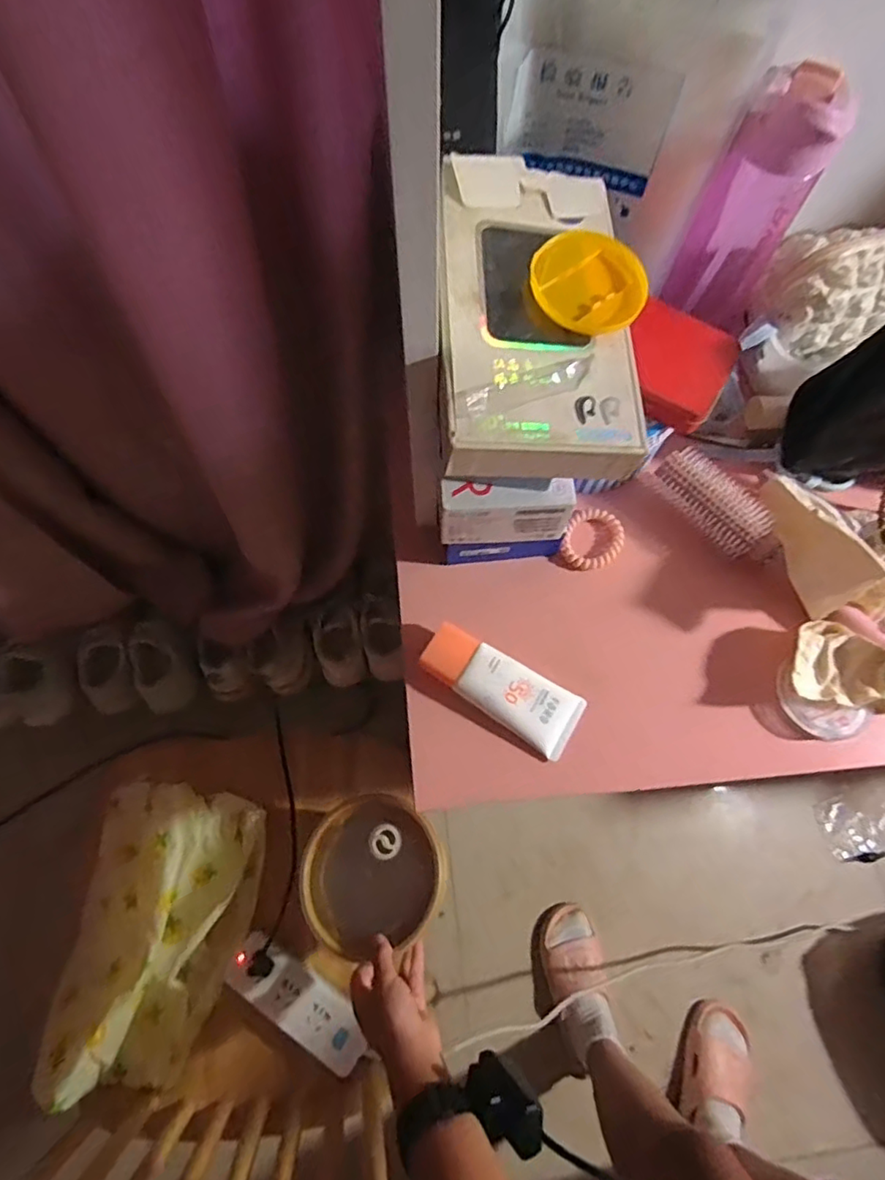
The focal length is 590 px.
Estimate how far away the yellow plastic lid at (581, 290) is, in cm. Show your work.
Opposite edges: (528, 284), (648, 284)
Actual span: about 6.8 cm
Span in the image = 648 - 528 = 120 px
Distance = focal length * actual span / span in the image = 590 * 6.8 / 120 = 33.4 cm
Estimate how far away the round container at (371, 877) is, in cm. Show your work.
Opposite edges: (365, 794), (365, 958)
Actual span: about 17.6 cm
Span in the image = 958 - 794 = 164 px
Distance = focal length * actual span / span in the image = 590 * 17.6 / 164 = 63.3 cm
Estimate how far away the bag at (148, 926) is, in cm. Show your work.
Opposite edges: (159, 782), (63, 1112)
Actual span: about 39.2 cm
Span in the image = sqrt((159 - 63)^2 + (1112 - 782)^2) = 344 px
Distance = focal length * actual span / span in the image = 590 * 39.2 / 344 = 67.2 cm
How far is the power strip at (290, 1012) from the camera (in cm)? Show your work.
Opposite edges: (237, 951), (367, 1054)
Actual span: about 18.6 cm
Span in the image = sqrt((367 - 237)^2 + (1054 - 951)^2) = 166 px
Distance = focal length * actual span / span in the image = 590 * 18.6 / 166 = 66.1 cm
